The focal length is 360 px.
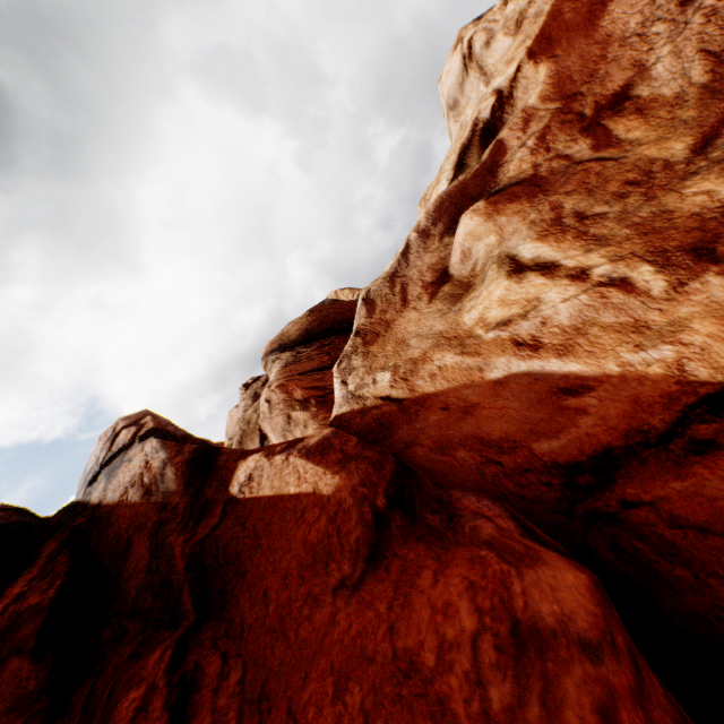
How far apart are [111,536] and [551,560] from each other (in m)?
5.00

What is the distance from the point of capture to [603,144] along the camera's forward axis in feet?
21.7

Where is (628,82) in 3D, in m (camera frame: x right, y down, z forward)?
(4.88, -5.13, 6.64)

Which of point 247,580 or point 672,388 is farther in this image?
point 672,388

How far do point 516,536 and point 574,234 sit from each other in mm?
5168

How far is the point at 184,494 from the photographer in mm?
4637

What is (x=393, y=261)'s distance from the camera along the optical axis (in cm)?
845

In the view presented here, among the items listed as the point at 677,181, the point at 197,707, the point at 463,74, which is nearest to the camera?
the point at 197,707

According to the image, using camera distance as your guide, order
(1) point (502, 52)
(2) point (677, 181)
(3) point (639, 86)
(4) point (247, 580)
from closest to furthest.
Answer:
(4) point (247, 580), (2) point (677, 181), (3) point (639, 86), (1) point (502, 52)

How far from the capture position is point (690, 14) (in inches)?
244

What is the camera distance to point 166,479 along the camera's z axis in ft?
16.0

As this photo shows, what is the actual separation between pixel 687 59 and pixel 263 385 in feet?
56.3

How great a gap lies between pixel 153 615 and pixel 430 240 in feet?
25.1

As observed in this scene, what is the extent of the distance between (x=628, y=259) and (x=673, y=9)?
4.93 m

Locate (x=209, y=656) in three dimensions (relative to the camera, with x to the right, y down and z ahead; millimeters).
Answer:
(-1220, 2363, 2902)

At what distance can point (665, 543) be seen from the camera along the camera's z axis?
152 inches

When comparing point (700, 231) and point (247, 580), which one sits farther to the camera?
point (700, 231)

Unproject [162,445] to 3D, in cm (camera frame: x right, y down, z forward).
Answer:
(-306, 127, 554)

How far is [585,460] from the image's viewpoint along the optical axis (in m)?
4.91

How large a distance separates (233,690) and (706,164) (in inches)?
346

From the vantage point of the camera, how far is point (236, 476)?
4.59 metres

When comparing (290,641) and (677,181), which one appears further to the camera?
(677,181)

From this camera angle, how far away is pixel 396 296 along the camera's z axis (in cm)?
824
